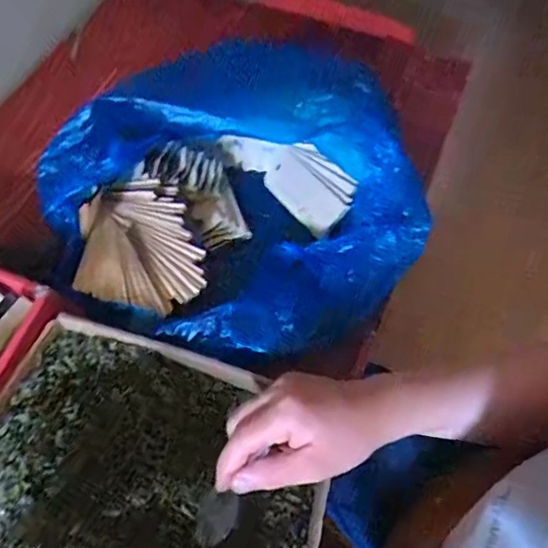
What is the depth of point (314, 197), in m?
0.577
